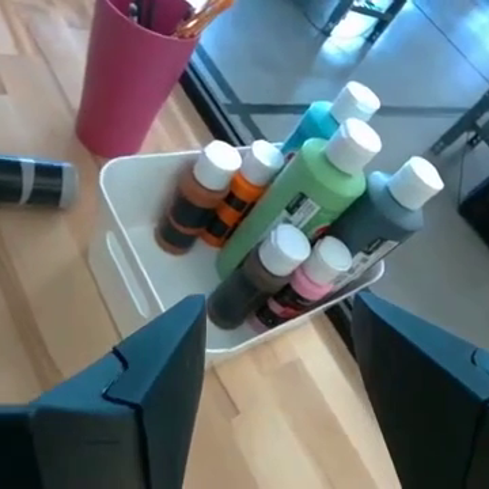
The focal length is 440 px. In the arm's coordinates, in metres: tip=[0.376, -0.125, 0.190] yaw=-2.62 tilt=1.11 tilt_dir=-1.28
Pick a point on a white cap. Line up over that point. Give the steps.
White cap: at (414, 182)
Where the gripper would land: (118, 484)
Offset right in the picture: about 0.122 m
Offset up in the picture: about 0.148 m
Picture right, in the arm's axes = (cos(yaw), sin(yaw)) = (cos(-2.62), sin(-2.62)) = (-0.867, -0.498)
Picture up, in the arm's axes = (-sin(yaw), cos(yaw)) = (0.498, -0.867)
Move = offset right * picture right + offset up * picture up = 0.122 * (-0.867, -0.498) + 0.148 * (0.498, -0.867) = (-0.032, -0.189) m
Target = tip + move = (0.376, -0.125) + (-0.032, -0.189) = (0.344, -0.314) m
Length of the move = sqrt((-0.032)^2 + (-0.189)^2) = 0.192 m
Lined up to begin with (within 0.02 m)? 0.192 >= 0.02, so no
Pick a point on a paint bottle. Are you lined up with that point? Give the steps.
Paint bottle: at (260, 277)
Where the gripper would land: (118, 484)
Offset right in the picture: about 0.055 m
Offset up in the picture: about 0.112 m
Picture right, in the arm's axes = (cos(yaw), sin(yaw)) = (cos(-2.62), sin(-2.62)) = (-0.867, -0.498)
Picture up, in the arm's axes = (-sin(yaw), cos(yaw)) = (0.498, -0.867)
Move = offset right * picture right + offset up * picture up = 0.055 * (-0.867, -0.498) + 0.112 * (0.498, -0.867) = (0.008, -0.124) m
Target = tip + move = (0.376, -0.125) + (0.008, -0.124) = (0.384, -0.249) m
Length of the move = sqrt(0.008^2 + (-0.124)^2) = 0.124 m
Lined up (within 0.02 m)? 0.124 >= 0.02, so no
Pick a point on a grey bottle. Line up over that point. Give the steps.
Grey bottle: at (381, 219)
Where the gripper would land: (118, 484)
Offset right in the picture: about 0.115 m
Offset up in the picture: about 0.138 m
Picture right, in the arm's axes = (cos(yaw), sin(yaw)) = (cos(-2.62), sin(-2.62)) = (-0.867, -0.498)
Picture up, in the arm's axes = (-sin(yaw), cos(yaw)) = (0.498, -0.867)
Move = offset right * picture right + offset up * picture up = 0.115 * (-0.867, -0.498) + 0.138 * (0.498, -0.867) = (-0.031, -0.177) m
Target = tip + move = (0.376, -0.125) + (-0.031, -0.177) = (0.345, -0.302) m
Length of the move = sqrt((-0.031)^2 + (-0.177)^2) = 0.180 m
Lined up to begin with (within 0.02 m)? 0.180 >= 0.02, so no
